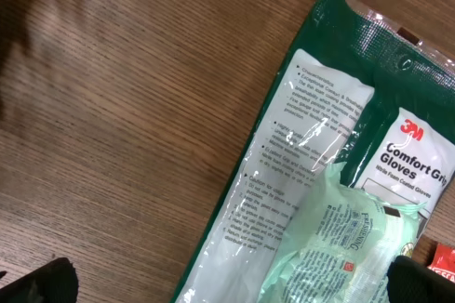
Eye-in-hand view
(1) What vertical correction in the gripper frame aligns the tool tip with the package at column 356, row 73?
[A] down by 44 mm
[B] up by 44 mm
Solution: B
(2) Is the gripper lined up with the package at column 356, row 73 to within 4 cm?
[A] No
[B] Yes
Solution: A
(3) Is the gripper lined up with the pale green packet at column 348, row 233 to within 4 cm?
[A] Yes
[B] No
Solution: B
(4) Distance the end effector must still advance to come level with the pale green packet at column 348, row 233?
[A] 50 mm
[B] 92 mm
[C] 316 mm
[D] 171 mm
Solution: A
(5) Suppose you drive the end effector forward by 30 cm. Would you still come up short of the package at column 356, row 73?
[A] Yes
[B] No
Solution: B
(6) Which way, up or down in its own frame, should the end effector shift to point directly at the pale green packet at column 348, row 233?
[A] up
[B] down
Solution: B
